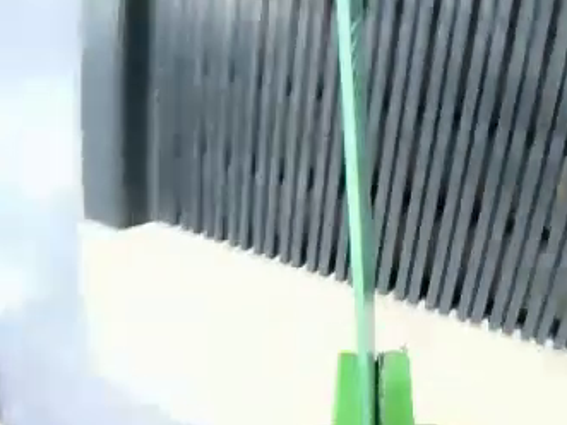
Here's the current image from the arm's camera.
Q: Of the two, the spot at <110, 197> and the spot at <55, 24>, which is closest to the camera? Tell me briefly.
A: The nearer one is the spot at <110, 197>.
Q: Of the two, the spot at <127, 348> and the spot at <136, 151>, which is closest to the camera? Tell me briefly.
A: The nearer one is the spot at <136, 151>.
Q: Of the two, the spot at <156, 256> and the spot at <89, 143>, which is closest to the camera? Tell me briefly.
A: The nearer one is the spot at <89, 143>.
